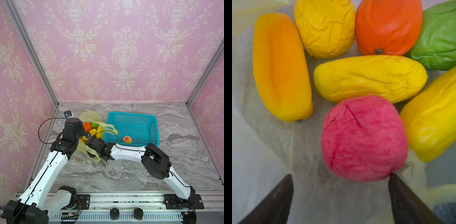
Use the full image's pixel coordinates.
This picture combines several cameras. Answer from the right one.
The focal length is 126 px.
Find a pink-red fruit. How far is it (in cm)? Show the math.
Location: (363, 137)
Edges: (321, 144), (405, 134)
Apparent size = √((405 - 321)² + (144 - 134)²) = 85 px
True size ≈ 6.2 cm
Depth = focal length × true size / apparent size = 126 × 6.2 / 85 = 9.2 cm
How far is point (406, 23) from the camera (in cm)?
12.2
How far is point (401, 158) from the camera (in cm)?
8.4
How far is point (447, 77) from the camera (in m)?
0.124
